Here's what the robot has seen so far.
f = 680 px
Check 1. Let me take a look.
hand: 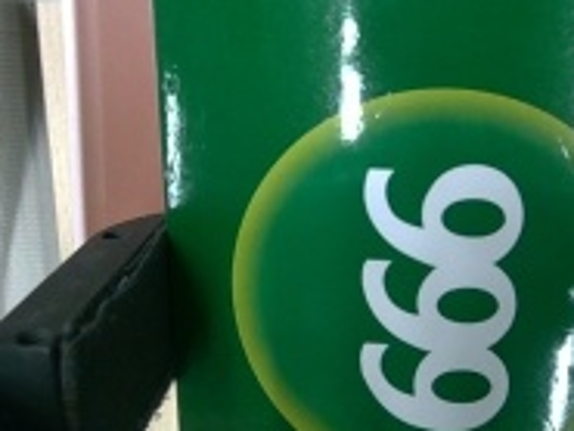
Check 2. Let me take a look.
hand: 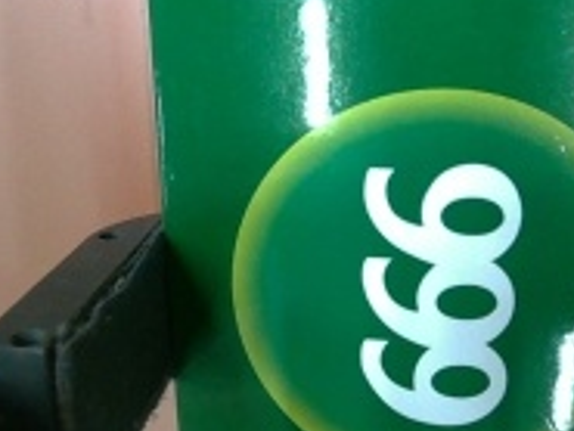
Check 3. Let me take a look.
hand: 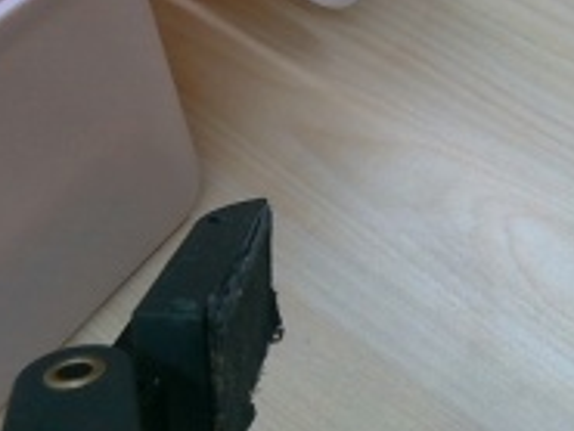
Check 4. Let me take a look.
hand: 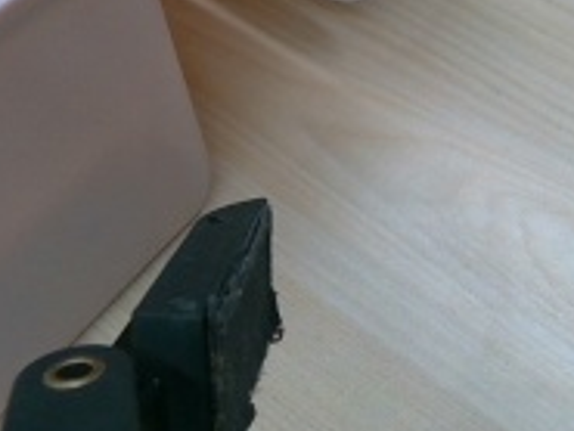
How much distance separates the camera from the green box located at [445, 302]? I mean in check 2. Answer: I'd estimate 8.5 centimeters.
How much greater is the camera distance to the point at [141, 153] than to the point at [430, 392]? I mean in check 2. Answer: 12.4 centimeters farther.
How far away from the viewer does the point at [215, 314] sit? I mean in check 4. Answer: Its depth is about 7.5 centimeters.
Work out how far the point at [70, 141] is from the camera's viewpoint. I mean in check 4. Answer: Depth: 16.4 centimeters.
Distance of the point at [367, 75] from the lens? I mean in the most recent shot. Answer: 26.9 centimeters from the camera.
